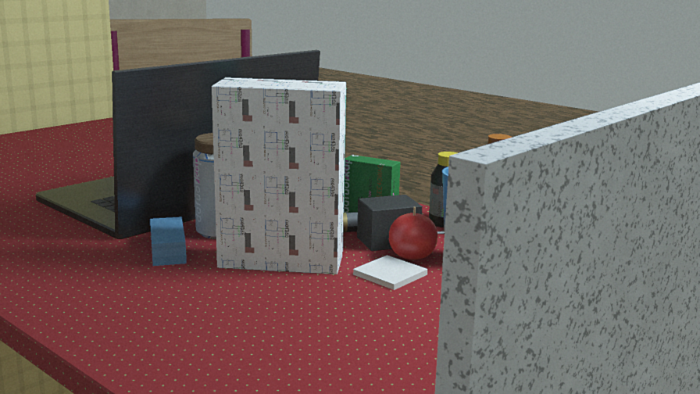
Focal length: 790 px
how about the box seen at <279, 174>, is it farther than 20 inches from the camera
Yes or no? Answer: Yes.
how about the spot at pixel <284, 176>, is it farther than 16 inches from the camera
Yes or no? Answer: Yes.
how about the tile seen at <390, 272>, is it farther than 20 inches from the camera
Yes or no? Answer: Yes.
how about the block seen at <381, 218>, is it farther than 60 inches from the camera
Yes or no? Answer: No.
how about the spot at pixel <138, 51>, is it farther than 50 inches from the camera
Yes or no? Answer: Yes.
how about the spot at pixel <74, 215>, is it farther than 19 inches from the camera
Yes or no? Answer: Yes.
